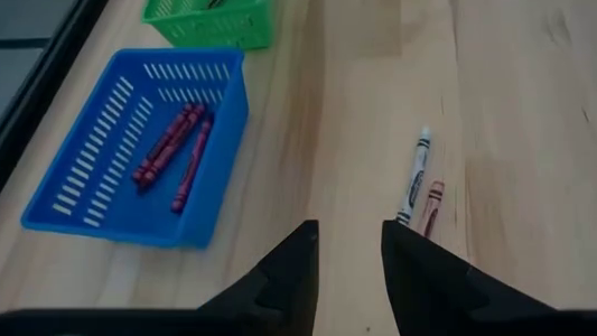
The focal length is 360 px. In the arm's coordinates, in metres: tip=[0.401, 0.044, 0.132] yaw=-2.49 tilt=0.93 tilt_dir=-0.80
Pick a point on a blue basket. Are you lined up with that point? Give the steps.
Blue basket: pixel (89, 202)
Going straight down, the gripper lands at: (377, 324)
Offset right in the image ~ -0.202 m
Offset up in the image ~ 0.083 m
Image right, in the arm's axes = (cos(yaw), sin(yaw)) = (cos(-2.49), sin(-2.49)) = (-0.795, -0.606)
Image up, in the arm's axes = (-sin(yaw), cos(yaw)) = (0.606, -0.795)
Move = offset right * image right + offset up * image up = -0.202 * (-0.795, -0.606) + 0.083 * (0.606, -0.795) = (0.211, 0.056) m
Goal = tip + move = (0.401, 0.044) + (0.211, 0.056) = (0.612, 0.100) m
Distance to move = sqrt(0.211**2 + 0.056**2) = 0.218 m
Lined up (within 0.02 m)? 0.218 >= 0.02, so no
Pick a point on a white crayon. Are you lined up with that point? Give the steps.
White crayon: pixel (404, 213)
Going straight down, the gripper lands at: (377, 324)
Offset right in the image ~ 0.024 m
Offset up in the image ~ 0.068 m
Image right, in the arm's axes = (cos(yaw), sin(yaw)) = (cos(-2.49), sin(-2.49)) = (-0.795, -0.606)
Image up, in the arm's axes = (-sin(yaw), cos(yaw)) = (0.606, -0.795)
Move = offset right * image right + offset up * image up = 0.024 * (-0.795, -0.606) + 0.068 * (0.606, -0.795) = (0.022, -0.069) m
Goal = tip + move = (0.401, 0.044) + (0.022, -0.069) = (0.423, -0.025) m
Distance to move = sqrt(0.022**2 + (-0.069)**2) = 0.072 m
Lined up (within 0.02 m)? 0.072 >= 0.02, so no
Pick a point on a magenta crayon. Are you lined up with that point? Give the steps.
Magenta crayon: pixel (173, 127)
Going straight down, the gripper lands at: (377, 324)
Offset right in the image ~ -0.157 m
Offset up in the image ~ 0.156 m
Image right, in the arm's axes = (cos(yaw), sin(yaw)) = (cos(-2.49), sin(-2.49)) = (-0.795, -0.606)
Image up, in the arm's axes = (-sin(yaw), cos(yaw)) = (0.606, -0.795)
Move = offset right * image right + offset up * image up = -0.157 * (-0.795, -0.606) + 0.156 * (0.606, -0.795) = (0.219, -0.029) m
Goal = tip + move = (0.401, 0.044) + (0.219, -0.029) = (0.620, 0.015) m
Distance to move = sqrt(0.219**2 + (-0.029)**2) = 0.221 m
Lined up (within 0.02 m)? 0.221 >= 0.02, so no
